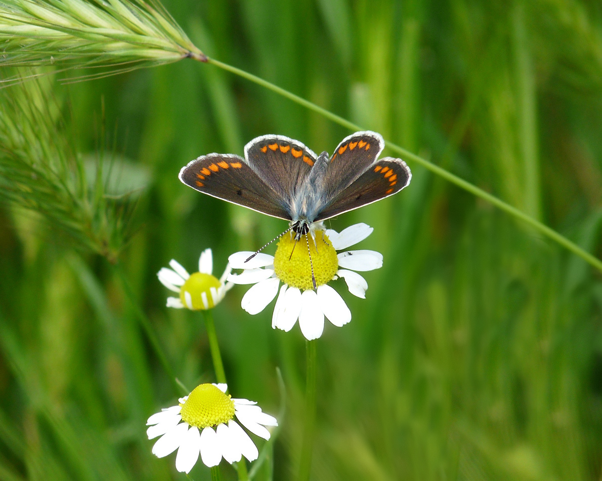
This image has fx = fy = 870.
Can u tell how long the butterfly located at <300, 177> is
Roughly is fine. -> 3 cm
Can you tell how far the white daisy flower located at <302, 281> is from the camera? Roughly is fine. -> 10 cm
Estimate how far from the lens the butterfly located at <300, 177> is. Roughly is fine. -> 11 cm
